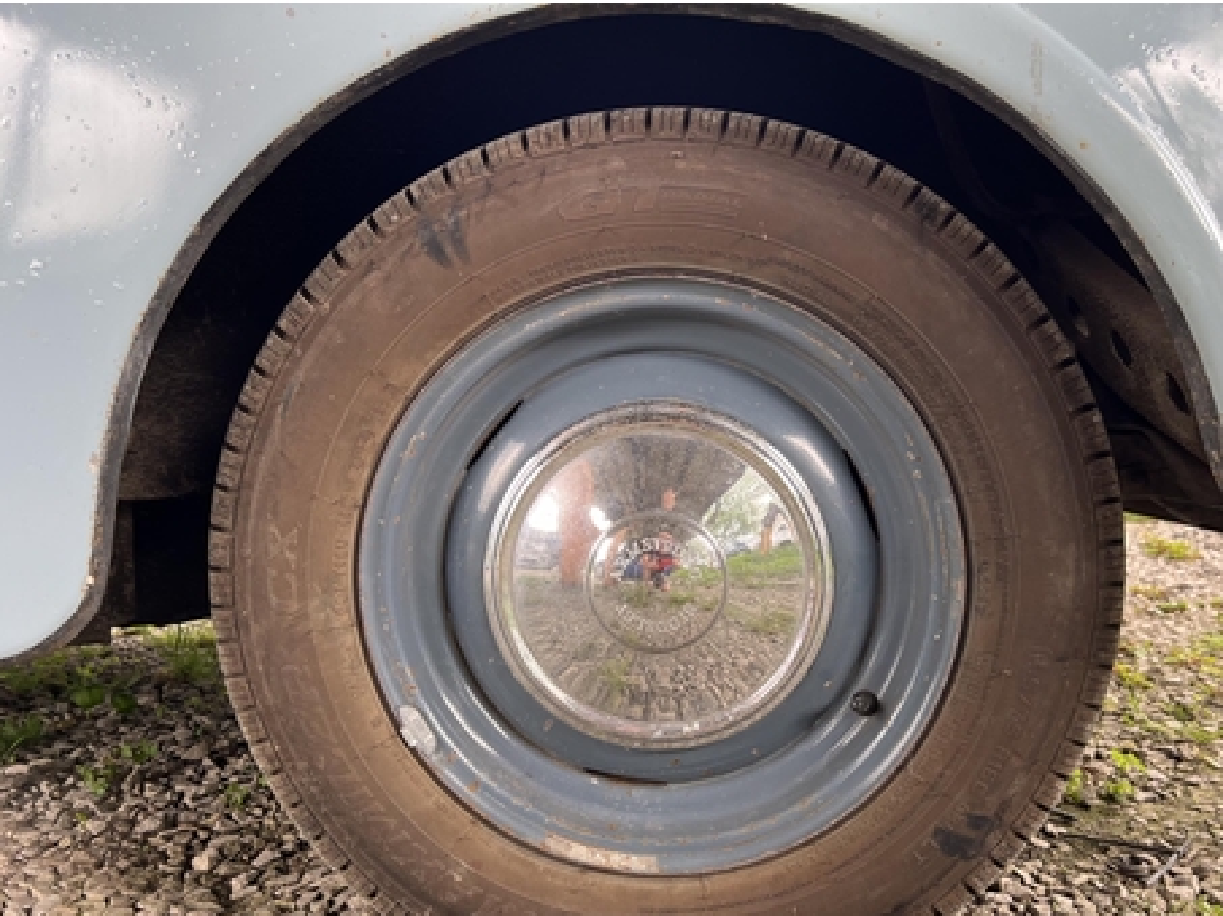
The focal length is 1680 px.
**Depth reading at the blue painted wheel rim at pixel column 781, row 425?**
104.1 centimeters

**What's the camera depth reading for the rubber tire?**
100.7 centimeters

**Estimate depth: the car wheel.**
102.6 centimeters

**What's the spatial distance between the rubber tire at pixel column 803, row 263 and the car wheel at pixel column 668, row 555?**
19.4 centimeters

